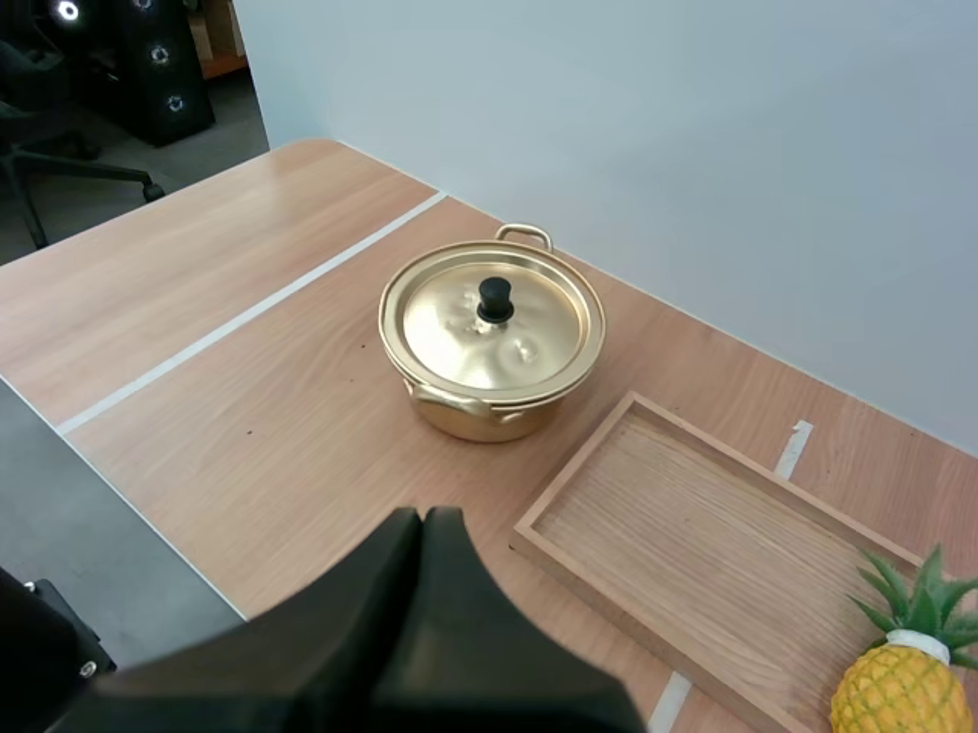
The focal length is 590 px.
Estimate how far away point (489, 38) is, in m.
0.538
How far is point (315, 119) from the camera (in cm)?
76.2
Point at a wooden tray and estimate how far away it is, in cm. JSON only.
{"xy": [720, 544], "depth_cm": 40.8}
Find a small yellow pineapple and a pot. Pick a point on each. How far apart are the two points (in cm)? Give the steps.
Small yellow pineapple: pixel (900, 691), depth ≈ 29.9 cm
Pot: pixel (492, 341), depth ≈ 42.8 cm
Offset across the image ≈ 27.8 cm
Depth offset = 42.8 − 29.9 = 12.9 cm
Straight-line distance = √(offset across the image² + depth offset²) = √(27.8² + 12.9²) = 30.6 cm
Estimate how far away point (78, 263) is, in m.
0.564
